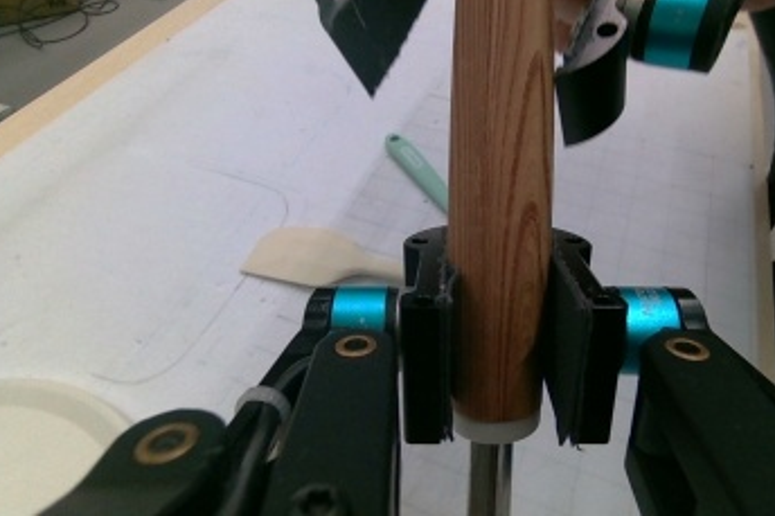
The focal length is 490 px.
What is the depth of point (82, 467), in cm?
20.5
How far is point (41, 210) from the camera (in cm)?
31.4
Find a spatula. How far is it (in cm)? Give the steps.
Location: (305, 255)
Endpoints: (251, 256), (377, 256)
Apparent size = 377 - 251 = 126 px
Physical size ≈ 7.4 cm
Depth = focal length × physical size / apparent size = 490 × 7.4 / 126 = 28.8 cm
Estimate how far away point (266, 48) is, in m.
0.438
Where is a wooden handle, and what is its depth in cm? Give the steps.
Location: (501, 131)
Endpoints: (451, 198), (550, 200)
Apparent size = √((550 - 451)² + (200 - 198)²) = 99 px
Physical size ≈ 1.8 cm
Depth = focal length × physical size / apparent size = 490 × 1.8 / 99 = 8.9 cm
